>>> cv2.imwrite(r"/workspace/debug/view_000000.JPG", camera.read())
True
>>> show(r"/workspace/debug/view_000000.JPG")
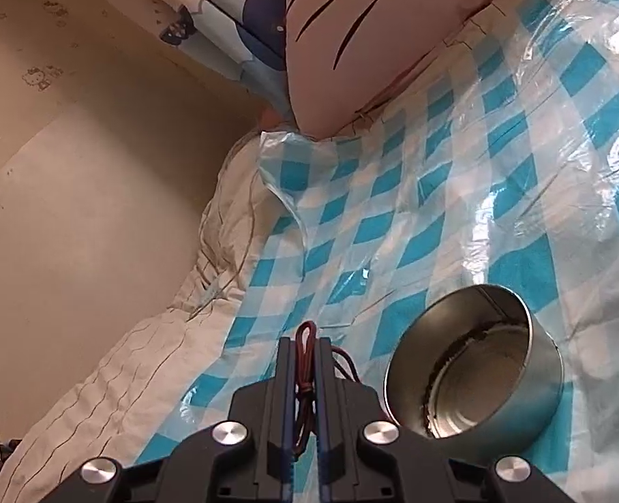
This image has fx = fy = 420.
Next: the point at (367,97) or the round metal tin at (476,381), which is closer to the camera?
round metal tin at (476,381)
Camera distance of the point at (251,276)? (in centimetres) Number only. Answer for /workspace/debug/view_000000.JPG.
66.1
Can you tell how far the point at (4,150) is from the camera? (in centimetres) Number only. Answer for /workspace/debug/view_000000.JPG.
81.6
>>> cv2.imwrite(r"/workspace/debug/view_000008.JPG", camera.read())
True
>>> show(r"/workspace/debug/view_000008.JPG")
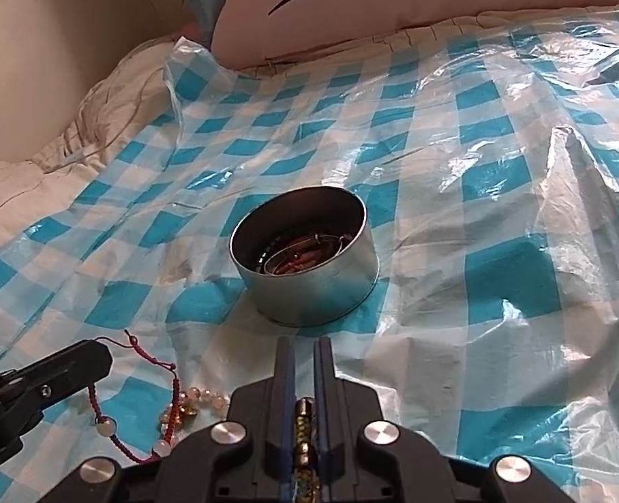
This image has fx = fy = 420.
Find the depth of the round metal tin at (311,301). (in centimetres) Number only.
26.7
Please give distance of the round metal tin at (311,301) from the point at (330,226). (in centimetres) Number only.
7.7
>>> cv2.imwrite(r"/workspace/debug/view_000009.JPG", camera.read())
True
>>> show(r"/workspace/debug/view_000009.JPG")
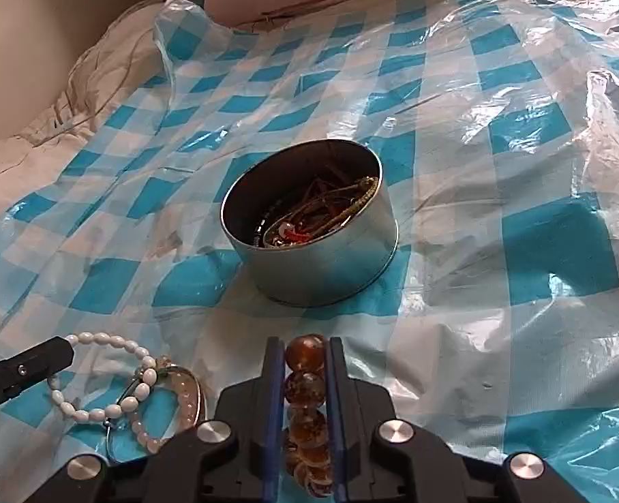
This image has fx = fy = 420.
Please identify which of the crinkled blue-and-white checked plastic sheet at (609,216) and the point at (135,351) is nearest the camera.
crinkled blue-and-white checked plastic sheet at (609,216)
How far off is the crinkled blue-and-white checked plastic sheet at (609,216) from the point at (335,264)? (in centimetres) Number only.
14.6
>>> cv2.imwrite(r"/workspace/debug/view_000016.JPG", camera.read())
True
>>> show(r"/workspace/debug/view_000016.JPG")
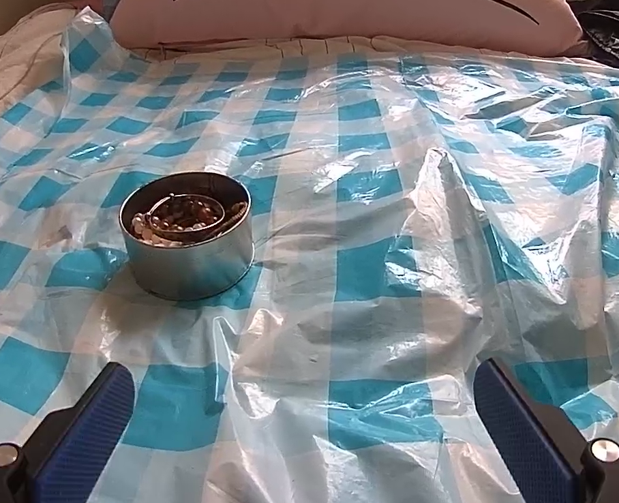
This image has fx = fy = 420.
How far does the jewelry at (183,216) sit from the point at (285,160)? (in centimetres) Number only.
14.8
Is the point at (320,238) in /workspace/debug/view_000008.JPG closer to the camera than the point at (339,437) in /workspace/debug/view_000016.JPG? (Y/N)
N
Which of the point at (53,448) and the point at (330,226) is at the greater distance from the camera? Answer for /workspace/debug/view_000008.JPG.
point at (330,226)
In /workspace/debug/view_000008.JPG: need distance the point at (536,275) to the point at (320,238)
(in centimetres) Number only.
16.5
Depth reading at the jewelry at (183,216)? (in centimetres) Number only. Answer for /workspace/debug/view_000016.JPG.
30.6
